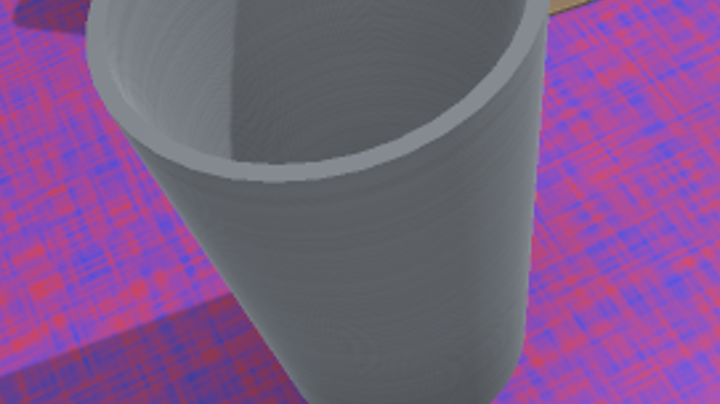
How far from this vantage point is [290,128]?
0.27m

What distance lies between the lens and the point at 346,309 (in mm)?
228

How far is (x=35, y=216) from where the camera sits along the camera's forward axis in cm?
32.8

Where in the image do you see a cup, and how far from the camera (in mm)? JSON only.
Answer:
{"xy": [330, 59], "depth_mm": 266}

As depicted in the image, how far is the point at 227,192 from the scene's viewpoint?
201mm

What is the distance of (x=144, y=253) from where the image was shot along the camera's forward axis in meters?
0.32
